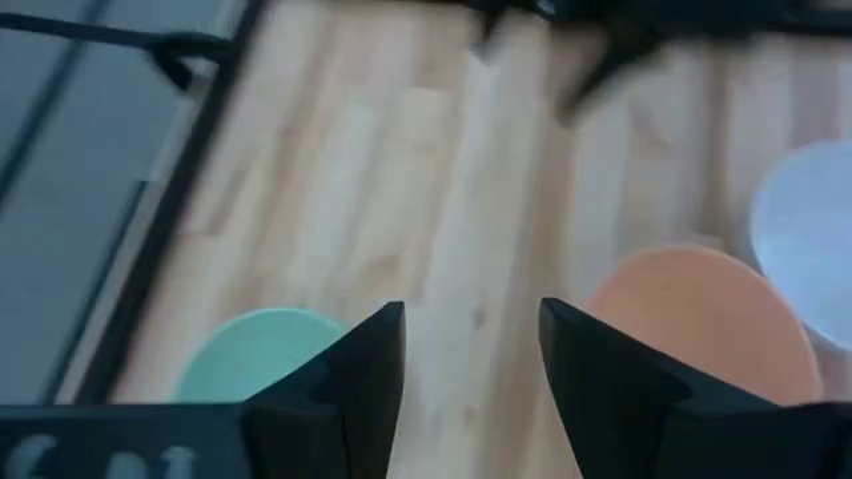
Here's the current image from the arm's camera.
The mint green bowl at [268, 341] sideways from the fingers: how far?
13.3 cm left

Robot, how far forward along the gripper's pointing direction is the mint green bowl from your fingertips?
18.3 cm

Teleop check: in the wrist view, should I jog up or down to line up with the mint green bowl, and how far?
12.4 cm down

